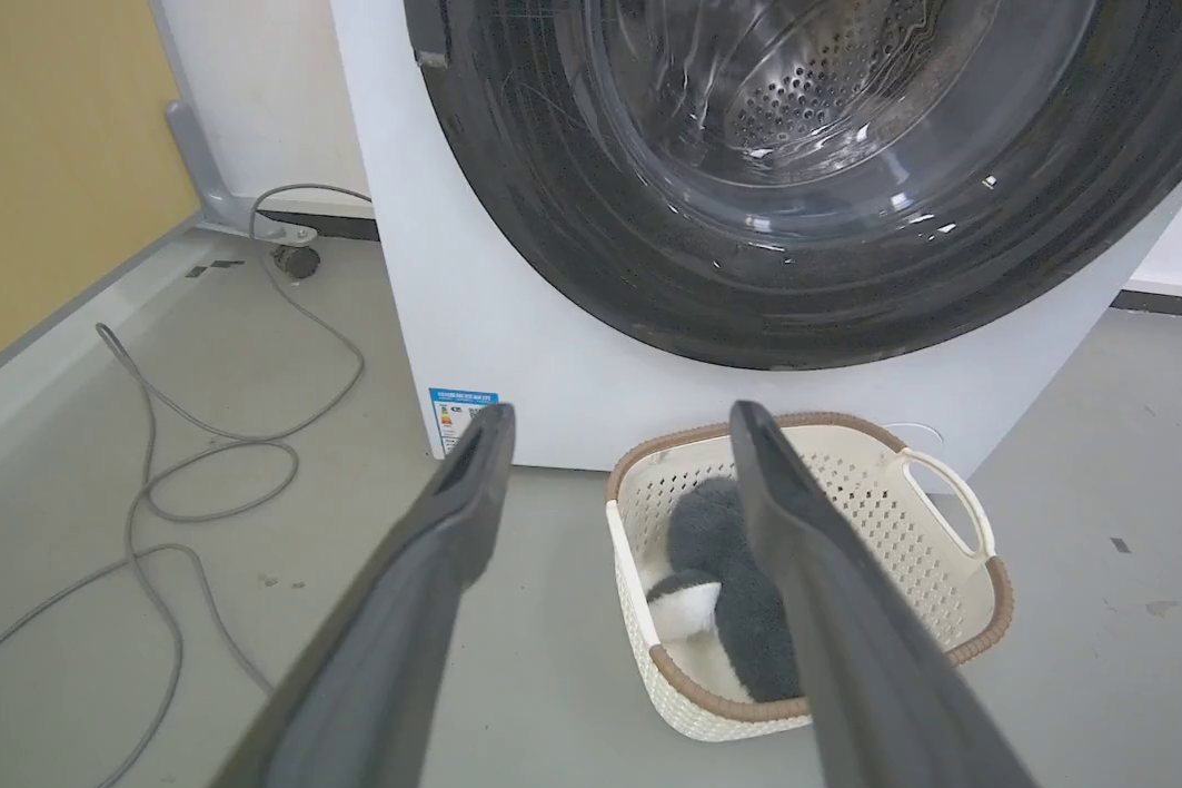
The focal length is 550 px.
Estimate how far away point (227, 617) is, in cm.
50.0
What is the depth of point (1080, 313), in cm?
45.5
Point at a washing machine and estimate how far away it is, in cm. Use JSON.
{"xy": [459, 311], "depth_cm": 46.8}
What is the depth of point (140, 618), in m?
0.49
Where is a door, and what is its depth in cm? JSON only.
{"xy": [816, 291], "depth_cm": 41.4}
